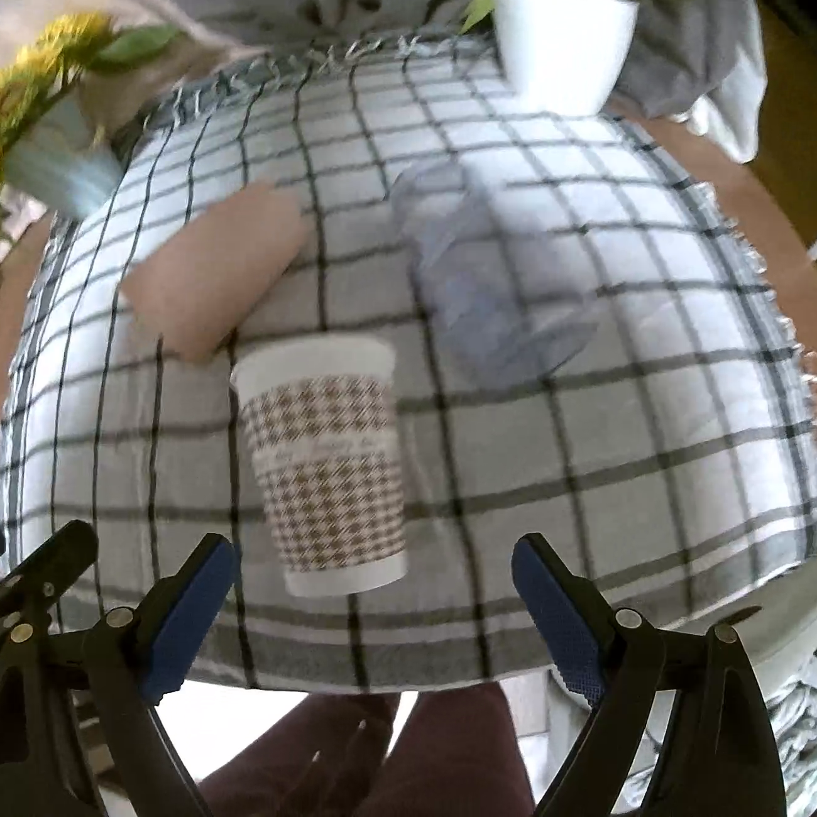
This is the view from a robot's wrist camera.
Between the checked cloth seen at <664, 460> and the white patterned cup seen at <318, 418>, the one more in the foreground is the white patterned cup.
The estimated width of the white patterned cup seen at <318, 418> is 5.7 cm.
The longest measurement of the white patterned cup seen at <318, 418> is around 9.4 cm.
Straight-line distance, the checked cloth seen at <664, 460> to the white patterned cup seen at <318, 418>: 17.7 cm.
